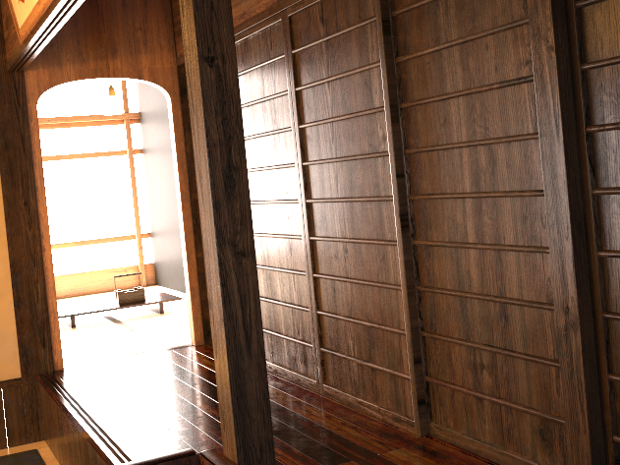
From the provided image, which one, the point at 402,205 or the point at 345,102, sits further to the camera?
the point at 345,102

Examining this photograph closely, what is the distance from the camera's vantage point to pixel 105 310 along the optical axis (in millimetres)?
7815

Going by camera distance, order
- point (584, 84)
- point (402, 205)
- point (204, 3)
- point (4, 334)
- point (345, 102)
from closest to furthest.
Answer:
point (204, 3) < point (584, 84) < point (402, 205) < point (345, 102) < point (4, 334)

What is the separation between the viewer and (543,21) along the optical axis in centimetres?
270

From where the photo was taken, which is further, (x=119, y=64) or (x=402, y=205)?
(x=119, y=64)

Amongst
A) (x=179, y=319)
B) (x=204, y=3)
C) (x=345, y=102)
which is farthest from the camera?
(x=179, y=319)

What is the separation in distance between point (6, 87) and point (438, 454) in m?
3.79

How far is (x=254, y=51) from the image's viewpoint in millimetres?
4904

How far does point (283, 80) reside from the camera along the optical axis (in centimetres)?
460

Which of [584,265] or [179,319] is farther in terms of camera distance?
[179,319]

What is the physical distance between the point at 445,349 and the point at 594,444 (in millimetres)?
895

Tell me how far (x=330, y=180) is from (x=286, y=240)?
686 millimetres

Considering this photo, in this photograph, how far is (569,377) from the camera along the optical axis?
2.80 metres

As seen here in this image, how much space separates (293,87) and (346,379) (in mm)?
1500

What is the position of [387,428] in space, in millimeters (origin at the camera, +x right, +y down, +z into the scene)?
(342, 861, 3883)

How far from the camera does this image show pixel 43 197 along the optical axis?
19.0 feet

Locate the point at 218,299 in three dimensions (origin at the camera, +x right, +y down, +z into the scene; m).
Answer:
(-0.23, 0.17, 2.25)

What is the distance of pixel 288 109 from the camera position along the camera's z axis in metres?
4.58

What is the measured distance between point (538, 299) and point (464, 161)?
610 millimetres

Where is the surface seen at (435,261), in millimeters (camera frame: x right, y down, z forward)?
(512, 119, 3555)

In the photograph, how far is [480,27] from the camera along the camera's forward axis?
3.10 meters

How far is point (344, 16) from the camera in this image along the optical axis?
154 inches

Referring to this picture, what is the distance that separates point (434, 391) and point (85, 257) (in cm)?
1135
